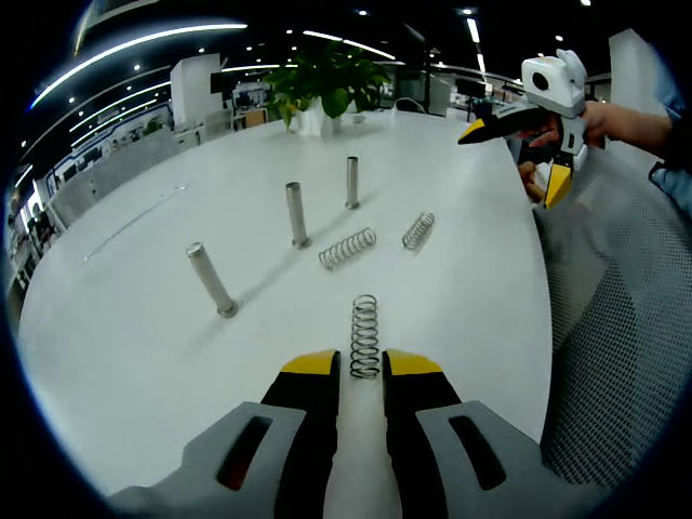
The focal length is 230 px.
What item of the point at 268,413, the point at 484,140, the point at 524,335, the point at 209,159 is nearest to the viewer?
the point at 268,413

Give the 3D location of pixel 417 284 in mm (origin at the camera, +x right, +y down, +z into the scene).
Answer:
(48, 24, 171)

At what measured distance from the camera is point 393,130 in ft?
2.346

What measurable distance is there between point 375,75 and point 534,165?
0.817 meters

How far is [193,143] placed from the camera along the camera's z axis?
7.080 ft

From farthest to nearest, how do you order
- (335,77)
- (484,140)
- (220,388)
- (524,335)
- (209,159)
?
(209,159)
(335,77)
(484,140)
(524,335)
(220,388)

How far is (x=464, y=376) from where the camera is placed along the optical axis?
0.366ft

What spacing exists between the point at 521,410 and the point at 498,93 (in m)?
5.996

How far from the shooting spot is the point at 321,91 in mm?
488

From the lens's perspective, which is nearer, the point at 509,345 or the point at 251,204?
the point at 509,345

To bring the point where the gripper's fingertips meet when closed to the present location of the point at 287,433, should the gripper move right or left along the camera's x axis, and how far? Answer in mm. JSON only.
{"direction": "left", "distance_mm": 23}

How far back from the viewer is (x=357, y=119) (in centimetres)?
84.9

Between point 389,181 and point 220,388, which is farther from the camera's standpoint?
point 389,181

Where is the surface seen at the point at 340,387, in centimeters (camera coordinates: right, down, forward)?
(-0.8, 7.5, 11.1)

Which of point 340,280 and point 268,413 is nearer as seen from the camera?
point 268,413

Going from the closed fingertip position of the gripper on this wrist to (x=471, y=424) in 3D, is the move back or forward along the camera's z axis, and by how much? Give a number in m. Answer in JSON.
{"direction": "back", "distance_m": 0.068}

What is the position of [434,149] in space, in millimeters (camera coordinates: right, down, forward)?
(200, -262, 514)

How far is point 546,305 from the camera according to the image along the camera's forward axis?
0.144 meters

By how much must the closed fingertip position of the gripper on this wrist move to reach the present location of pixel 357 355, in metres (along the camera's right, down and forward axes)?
(-0.002, 0.002, 0.011)

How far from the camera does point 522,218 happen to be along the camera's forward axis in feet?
0.847

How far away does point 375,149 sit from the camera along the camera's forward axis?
483 millimetres

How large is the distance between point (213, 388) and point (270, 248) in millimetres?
137

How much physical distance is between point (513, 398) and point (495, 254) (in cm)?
14.3

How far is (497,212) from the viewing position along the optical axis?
0.267 meters

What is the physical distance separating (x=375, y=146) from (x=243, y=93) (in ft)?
19.194

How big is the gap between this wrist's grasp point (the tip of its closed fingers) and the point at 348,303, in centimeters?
4.9

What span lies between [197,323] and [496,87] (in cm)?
612.4
